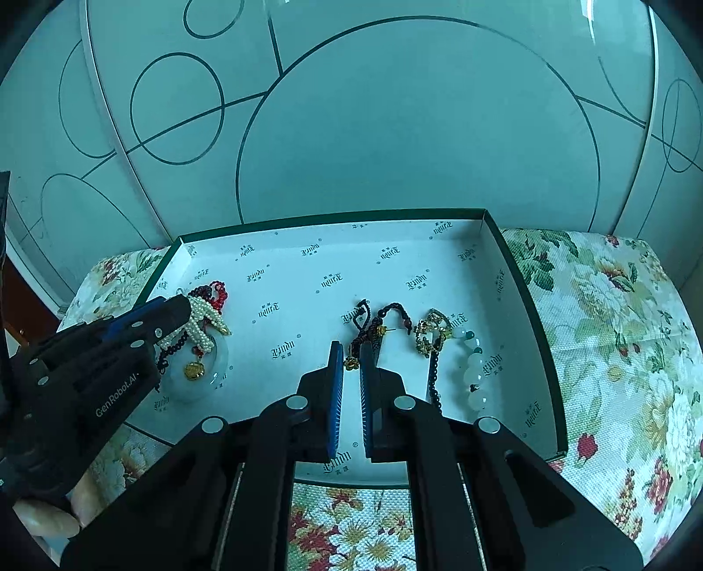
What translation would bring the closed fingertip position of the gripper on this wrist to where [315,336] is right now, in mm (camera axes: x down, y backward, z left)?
(3, -68, 28)

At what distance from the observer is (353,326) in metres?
0.199

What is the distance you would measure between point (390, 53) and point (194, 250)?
292 millimetres

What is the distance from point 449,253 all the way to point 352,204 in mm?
128

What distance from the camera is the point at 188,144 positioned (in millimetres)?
249

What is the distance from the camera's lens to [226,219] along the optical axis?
1.099 feet

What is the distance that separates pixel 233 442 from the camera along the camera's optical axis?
62mm

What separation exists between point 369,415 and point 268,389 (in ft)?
0.402

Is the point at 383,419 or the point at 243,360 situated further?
the point at 243,360

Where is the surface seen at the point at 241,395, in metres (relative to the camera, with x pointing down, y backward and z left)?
(0.079, -0.170, 0.079)

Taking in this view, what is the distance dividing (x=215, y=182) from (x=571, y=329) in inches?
15.94

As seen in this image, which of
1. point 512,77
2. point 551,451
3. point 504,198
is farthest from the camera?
point 504,198

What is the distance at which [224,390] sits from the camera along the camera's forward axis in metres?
0.173

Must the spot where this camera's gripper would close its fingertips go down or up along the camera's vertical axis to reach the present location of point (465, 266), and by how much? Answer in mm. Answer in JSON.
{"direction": "up", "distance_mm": 51}

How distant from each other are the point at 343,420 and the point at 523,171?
0.994ft

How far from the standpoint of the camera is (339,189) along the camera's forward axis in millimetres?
290

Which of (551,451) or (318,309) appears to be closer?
(551,451)

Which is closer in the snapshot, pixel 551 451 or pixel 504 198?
pixel 551 451

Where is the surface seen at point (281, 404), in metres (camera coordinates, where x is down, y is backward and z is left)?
(0.036, -0.072, 0.021)

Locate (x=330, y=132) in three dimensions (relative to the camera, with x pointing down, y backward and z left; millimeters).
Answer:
(-152, -242, 22)

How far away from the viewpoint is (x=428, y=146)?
24.2cm

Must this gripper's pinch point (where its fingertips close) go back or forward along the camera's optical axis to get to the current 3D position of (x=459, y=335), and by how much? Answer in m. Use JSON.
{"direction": "forward", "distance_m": 0.048}

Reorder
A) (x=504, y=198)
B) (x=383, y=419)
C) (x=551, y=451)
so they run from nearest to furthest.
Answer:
(x=383, y=419)
(x=551, y=451)
(x=504, y=198)

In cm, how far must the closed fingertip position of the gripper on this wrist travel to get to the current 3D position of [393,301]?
8.7

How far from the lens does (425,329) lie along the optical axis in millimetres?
179

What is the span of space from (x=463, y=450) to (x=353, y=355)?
0.124 metres

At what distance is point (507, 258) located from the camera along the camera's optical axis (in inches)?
7.28
